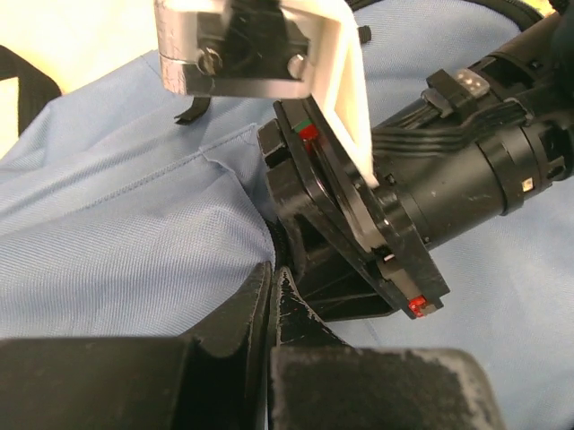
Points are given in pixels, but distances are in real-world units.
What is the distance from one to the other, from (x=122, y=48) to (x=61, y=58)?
42 mm

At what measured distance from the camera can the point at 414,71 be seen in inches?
8.31

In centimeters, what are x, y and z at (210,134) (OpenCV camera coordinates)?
(-4.6, -4.6, 19.5)

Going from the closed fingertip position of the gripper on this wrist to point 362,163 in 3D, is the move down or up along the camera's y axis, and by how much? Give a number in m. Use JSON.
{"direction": "up", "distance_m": 0.041}

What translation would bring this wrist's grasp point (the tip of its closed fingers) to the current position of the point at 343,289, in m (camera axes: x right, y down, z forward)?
(0.029, 0.006, 0.000)

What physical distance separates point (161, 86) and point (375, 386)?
0.707 ft

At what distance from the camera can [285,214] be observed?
115 millimetres

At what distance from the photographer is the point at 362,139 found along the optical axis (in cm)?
10.2

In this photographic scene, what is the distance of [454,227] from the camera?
0.407 feet

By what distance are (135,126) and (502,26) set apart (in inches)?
8.86

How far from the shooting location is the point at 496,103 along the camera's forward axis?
113 mm

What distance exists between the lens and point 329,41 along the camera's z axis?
0.272 feet

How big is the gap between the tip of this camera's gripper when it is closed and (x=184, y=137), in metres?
0.097

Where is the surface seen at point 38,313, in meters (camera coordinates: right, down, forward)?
(-0.105, 0.040, 0.143)

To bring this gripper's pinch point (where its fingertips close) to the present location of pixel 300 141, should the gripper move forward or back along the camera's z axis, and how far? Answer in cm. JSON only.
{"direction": "back", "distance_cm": 3.0}

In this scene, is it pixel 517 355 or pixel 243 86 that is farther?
pixel 517 355

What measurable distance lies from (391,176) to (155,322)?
0.111 m

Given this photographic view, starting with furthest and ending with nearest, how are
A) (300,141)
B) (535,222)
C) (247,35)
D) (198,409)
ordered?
(535,222), (300,141), (247,35), (198,409)

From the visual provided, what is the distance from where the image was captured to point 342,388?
31mm

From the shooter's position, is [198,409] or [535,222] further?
[535,222]

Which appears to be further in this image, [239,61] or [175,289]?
[175,289]

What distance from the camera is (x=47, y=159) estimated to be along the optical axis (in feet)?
0.657

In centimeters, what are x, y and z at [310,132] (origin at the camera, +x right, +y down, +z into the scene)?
(0.6, -2.9, 11.7)

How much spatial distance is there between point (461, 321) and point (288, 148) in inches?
6.00

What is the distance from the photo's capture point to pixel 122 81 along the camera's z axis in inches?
8.16

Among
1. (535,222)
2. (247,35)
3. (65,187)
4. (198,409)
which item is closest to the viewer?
(198,409)

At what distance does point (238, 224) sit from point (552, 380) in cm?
20.4
